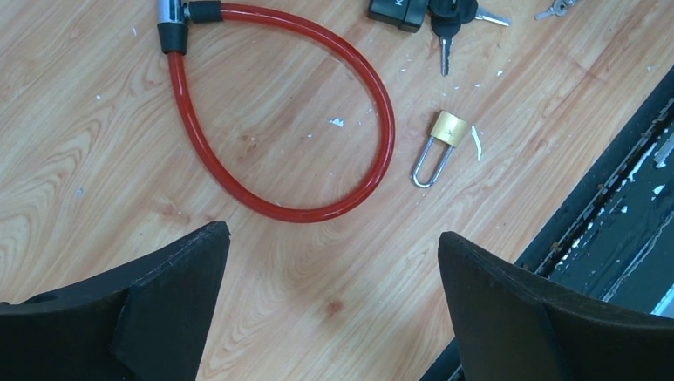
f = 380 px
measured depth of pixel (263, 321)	34.9 cm
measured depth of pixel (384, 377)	36.8 cm
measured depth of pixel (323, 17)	33.8 cm
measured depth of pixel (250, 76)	33.3 cm
